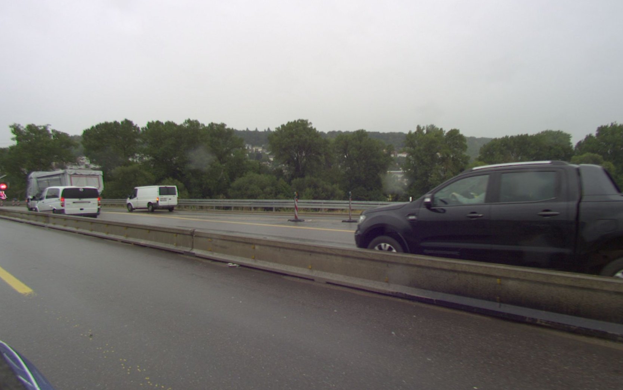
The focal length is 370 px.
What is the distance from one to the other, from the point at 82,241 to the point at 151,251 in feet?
12.7

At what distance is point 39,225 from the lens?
17495 mm

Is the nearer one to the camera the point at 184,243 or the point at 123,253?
the point at 184,243

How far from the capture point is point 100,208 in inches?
767

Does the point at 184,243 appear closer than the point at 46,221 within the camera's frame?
Yes

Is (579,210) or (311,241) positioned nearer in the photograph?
(579,210)

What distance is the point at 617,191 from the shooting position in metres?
4.09

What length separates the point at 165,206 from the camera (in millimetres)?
28823

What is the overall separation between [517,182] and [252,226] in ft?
45.9

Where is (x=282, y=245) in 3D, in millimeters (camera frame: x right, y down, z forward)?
(-810, 1380, 10719)

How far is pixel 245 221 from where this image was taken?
2159 centimetres

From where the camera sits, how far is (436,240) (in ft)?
18.9

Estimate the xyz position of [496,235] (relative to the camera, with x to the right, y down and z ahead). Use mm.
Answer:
(2444, 515, 4879)

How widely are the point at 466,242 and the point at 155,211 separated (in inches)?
1096

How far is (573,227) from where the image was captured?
430 cm

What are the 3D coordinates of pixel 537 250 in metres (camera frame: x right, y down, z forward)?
(2.80, 0.67, 4.56)

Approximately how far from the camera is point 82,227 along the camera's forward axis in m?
13.9

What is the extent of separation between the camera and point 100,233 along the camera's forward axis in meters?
12.7

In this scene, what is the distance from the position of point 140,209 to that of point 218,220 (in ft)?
36.9

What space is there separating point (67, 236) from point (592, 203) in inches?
610

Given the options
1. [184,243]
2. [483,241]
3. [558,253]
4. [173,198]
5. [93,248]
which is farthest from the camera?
[173,198]

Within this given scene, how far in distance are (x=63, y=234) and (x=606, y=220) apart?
16.3 meters

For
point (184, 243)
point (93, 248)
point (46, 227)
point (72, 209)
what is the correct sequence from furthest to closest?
point (72, 209), point (46, 227), point (93, 248), point (184, 243)
